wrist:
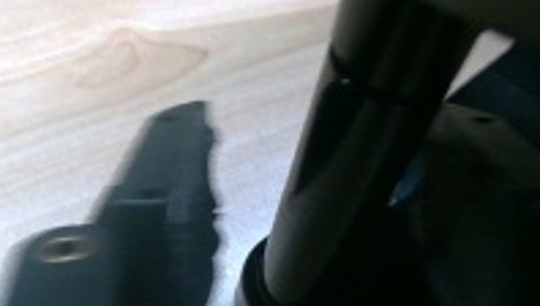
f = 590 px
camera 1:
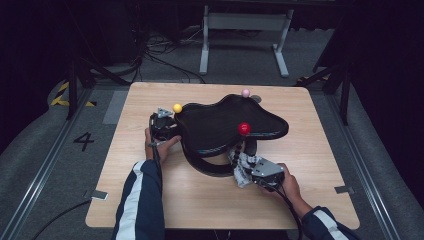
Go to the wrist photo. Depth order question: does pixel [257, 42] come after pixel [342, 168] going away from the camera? Yes
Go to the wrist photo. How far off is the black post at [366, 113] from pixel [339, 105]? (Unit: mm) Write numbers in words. Four millimetres
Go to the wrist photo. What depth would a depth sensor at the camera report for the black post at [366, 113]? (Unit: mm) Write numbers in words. Seventy-six millimetres
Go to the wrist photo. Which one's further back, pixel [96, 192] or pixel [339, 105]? Pixel [96, 192]
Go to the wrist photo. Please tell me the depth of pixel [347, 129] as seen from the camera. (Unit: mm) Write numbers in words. Seventy-nine millimetres
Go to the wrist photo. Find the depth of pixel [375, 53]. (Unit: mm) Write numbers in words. Seventy-one millimetres
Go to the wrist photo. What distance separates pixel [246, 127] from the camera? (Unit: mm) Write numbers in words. One hundred sixty-three millimetres
